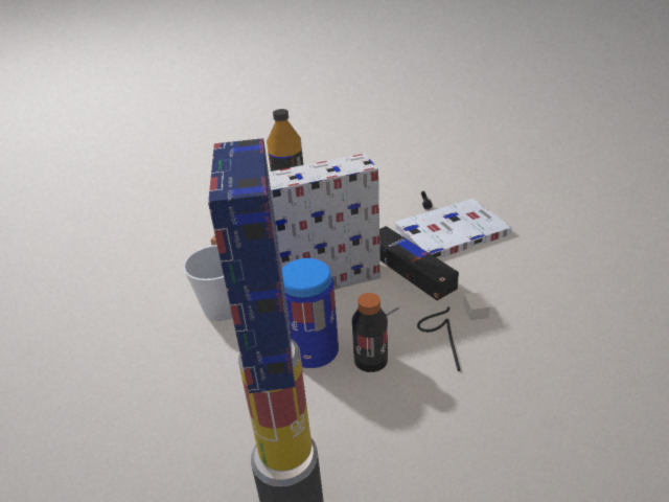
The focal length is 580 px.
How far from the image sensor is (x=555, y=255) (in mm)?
1005

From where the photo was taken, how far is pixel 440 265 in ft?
3.09

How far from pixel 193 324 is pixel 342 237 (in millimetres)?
271

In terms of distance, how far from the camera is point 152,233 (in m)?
1.14

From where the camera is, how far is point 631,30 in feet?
6.71

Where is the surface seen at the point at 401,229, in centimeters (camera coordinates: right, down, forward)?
(12.5, -4.0, 107.2)

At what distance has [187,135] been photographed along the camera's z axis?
4.997 feet

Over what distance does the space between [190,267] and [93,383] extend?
0.711 feet

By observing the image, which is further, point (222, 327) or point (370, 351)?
point (222, 327)

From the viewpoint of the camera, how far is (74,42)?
7.760 feet

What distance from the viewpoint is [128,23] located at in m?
2.58

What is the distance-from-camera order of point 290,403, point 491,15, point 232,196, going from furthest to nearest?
1. point 491,15
2. point 290,403
3. point 232,196

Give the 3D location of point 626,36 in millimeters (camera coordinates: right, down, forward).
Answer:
(1008, -741, 2001)

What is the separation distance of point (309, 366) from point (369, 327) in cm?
11.2

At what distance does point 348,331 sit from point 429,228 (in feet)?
0.96

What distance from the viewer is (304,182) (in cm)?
83.9

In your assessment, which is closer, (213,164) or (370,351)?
(213,164)
